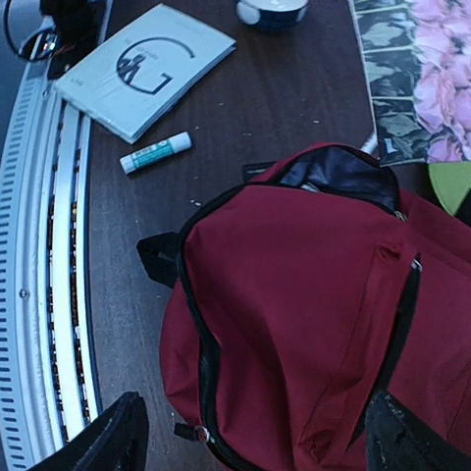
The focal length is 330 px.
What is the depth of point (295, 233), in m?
0.290
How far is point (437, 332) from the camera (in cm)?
25.8
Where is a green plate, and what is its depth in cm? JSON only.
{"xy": [453, 179], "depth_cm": 41.3}
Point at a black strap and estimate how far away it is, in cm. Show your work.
Pixel: (157, 249)
Opposite edges: (157, 235), (157, 282)
Apparent size = 282 − 235 = 47 px
Real size ≈ 4.8 cm
Distance from the camera = focal length × real size / apparent size = 330 × 4.8 / 47 = 33.7 cm
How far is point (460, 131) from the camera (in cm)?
15.9
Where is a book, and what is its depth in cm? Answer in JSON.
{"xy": [130, 80], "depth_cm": 37.7}
